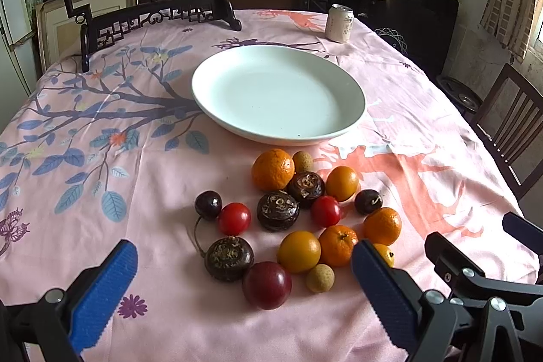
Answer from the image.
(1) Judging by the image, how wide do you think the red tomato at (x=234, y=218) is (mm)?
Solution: 32 mm
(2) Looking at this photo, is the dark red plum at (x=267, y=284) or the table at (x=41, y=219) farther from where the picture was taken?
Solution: the table
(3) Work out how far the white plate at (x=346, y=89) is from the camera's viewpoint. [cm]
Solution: 38.8 cm
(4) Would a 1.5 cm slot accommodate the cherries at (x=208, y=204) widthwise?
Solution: nope
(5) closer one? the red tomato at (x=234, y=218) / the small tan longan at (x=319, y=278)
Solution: the small tan longan
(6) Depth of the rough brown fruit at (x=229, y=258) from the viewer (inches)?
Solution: 8.2 in
